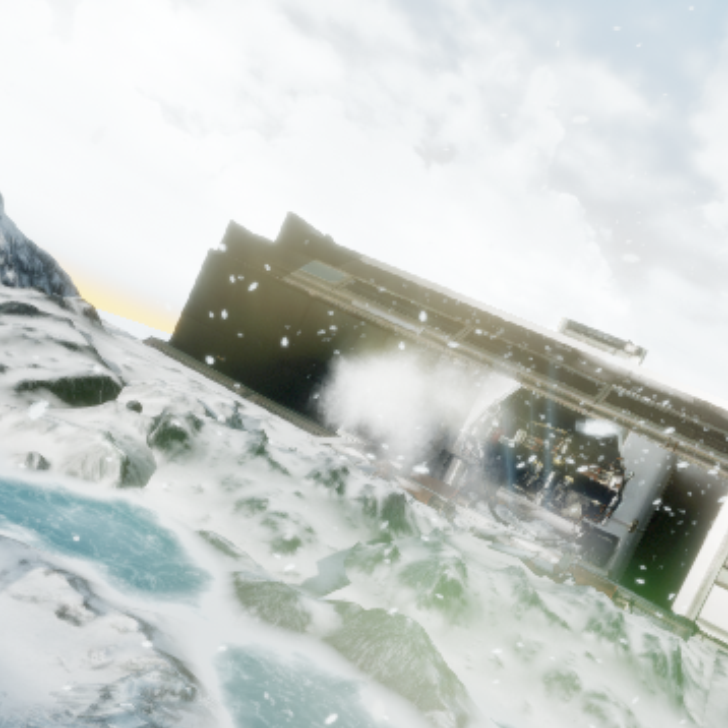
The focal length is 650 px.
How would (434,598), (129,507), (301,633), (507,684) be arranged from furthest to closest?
(129,507), (434,598), (507,684), (301,633)

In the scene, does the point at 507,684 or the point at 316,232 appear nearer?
the point at 507,684

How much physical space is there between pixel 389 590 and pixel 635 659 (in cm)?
358

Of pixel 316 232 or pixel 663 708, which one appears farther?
pixel 316 232

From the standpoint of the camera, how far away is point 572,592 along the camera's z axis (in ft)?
30.4

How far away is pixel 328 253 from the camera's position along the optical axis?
19.8m

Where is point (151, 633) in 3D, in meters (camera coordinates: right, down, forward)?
(-1.81, 2.36, 5.71)

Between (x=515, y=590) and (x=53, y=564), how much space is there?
225 inches

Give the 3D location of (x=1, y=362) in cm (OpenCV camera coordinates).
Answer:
(-546, 11, 1110)

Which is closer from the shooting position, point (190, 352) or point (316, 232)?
point (190, 352)

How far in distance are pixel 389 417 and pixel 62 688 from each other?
10.4m

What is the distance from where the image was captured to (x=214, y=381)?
643 inches

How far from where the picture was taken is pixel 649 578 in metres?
11.4

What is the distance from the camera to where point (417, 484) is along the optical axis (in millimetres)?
13280

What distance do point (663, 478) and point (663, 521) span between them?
2.74 ft

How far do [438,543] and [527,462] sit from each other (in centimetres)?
1268

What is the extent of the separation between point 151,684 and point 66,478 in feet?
14.9

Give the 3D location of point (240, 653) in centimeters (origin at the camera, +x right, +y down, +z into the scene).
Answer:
(-120, 290, 639)

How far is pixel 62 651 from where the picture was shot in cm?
512

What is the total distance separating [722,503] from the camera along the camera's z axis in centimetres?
1105

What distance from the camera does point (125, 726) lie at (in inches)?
171

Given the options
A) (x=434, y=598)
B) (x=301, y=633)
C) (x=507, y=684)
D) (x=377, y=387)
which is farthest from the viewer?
(x=377, y=387)

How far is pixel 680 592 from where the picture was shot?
435 inches
